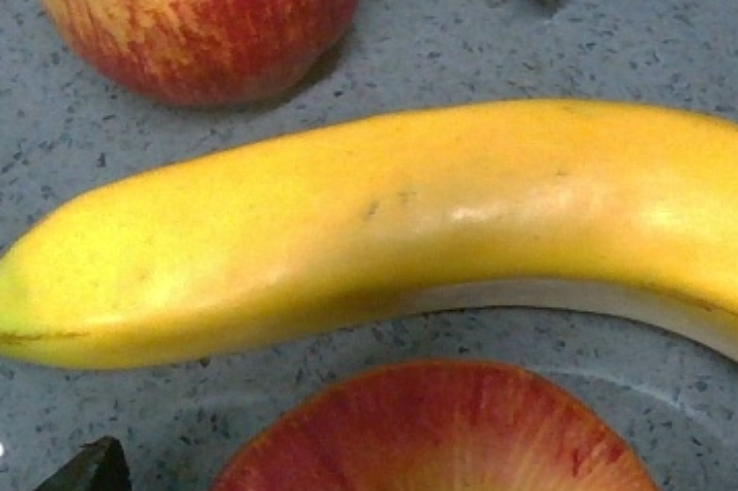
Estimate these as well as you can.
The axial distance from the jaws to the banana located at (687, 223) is 1.7 inches.
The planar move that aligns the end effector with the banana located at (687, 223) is 1.6 inches right and 0.4 inches up.
